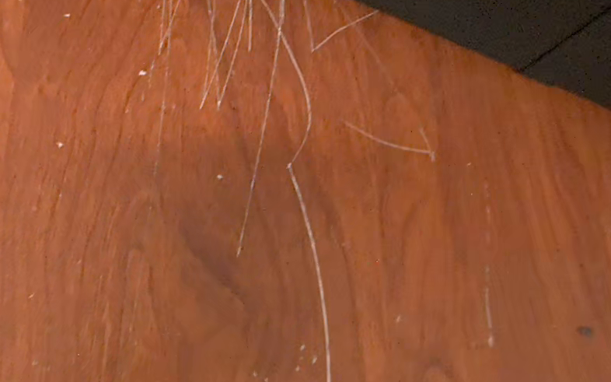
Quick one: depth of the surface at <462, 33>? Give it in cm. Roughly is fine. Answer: 26cm
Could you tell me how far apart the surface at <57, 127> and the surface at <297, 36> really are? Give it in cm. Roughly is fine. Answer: 12cm
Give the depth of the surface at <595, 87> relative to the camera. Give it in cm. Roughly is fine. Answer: 27cm
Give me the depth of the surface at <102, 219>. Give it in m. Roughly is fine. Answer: 0.20m
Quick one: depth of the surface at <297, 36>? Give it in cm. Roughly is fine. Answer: 25cm
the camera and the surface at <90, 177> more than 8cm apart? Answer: yes
